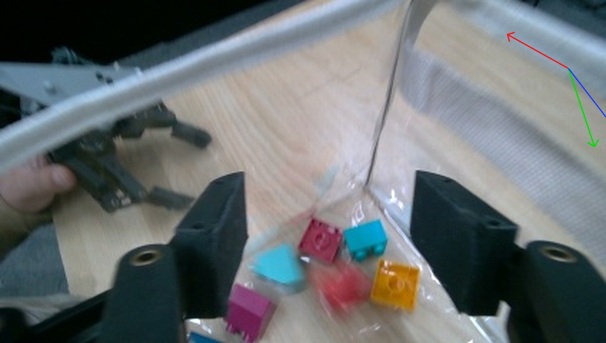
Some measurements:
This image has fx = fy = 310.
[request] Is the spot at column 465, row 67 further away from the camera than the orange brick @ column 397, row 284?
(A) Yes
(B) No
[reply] A
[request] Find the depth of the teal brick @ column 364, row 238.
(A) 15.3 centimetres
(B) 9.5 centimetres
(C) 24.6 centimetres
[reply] C
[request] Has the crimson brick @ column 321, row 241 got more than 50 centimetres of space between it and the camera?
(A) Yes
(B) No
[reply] B
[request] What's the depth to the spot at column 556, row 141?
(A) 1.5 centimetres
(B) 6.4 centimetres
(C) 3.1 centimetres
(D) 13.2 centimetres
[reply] D
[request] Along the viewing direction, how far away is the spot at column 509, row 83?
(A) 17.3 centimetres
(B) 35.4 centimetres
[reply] B
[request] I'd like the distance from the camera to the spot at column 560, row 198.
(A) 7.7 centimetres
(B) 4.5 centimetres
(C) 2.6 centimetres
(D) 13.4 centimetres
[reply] D
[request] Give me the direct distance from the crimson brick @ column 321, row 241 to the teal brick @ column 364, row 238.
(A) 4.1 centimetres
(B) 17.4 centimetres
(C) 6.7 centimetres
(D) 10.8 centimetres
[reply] A
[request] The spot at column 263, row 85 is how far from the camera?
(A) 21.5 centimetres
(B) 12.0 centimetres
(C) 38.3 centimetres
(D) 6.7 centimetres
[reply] C
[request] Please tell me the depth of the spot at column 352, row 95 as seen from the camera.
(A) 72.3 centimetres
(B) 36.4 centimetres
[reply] B
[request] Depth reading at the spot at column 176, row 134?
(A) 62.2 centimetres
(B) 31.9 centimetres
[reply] B
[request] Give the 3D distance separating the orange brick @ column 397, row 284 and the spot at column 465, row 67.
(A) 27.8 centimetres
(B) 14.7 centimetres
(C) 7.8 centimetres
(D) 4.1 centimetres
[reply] A
